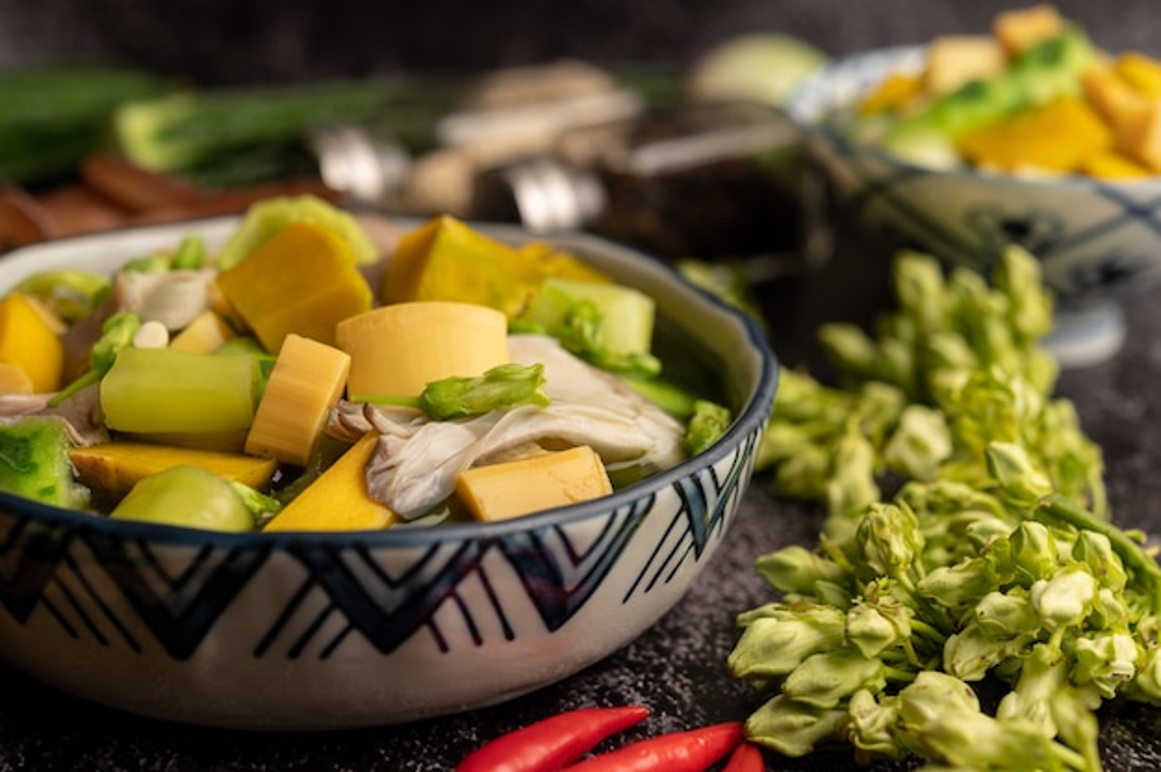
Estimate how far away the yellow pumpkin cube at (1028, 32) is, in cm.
65.2
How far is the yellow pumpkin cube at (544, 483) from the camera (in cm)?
38.6
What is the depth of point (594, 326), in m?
0.458
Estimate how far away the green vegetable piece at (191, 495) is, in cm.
37.8
